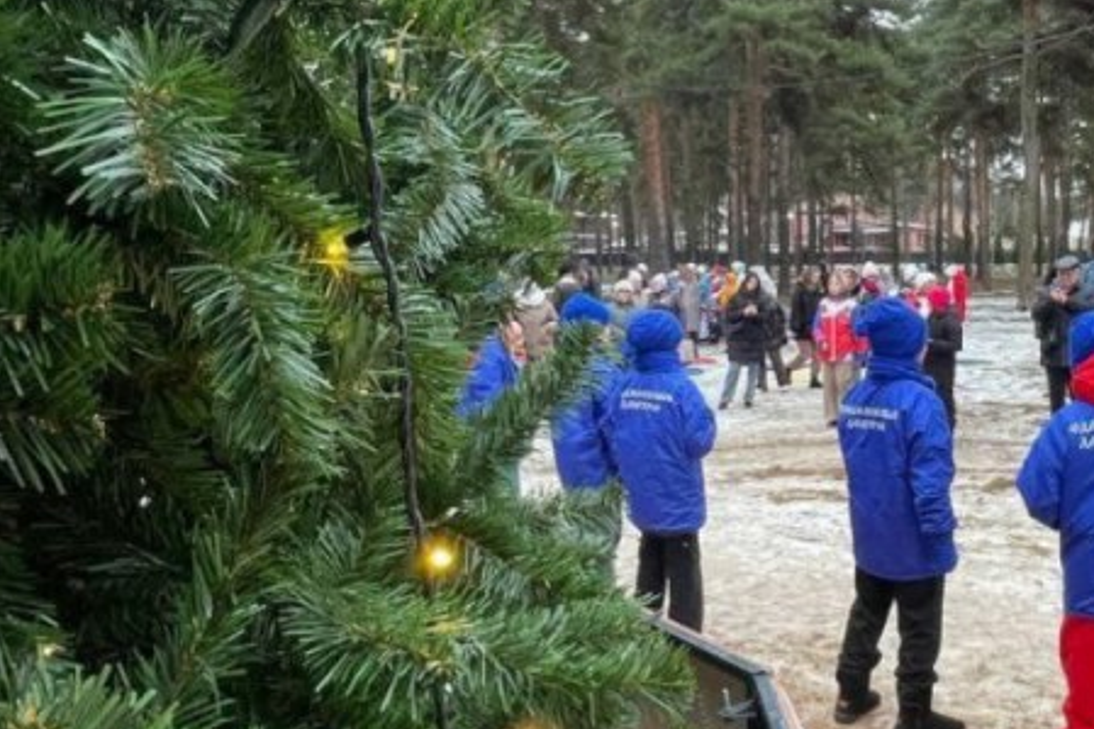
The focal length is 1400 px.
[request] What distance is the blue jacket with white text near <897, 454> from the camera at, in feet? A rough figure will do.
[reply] About 16 feet
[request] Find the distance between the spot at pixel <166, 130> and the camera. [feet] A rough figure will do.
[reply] About 5 feet
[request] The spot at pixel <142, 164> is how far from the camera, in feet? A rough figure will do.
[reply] About 5 feet
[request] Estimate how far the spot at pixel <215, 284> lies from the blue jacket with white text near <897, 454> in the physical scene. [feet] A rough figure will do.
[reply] About 11 feet
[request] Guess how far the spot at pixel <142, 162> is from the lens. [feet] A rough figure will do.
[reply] About 5 feet
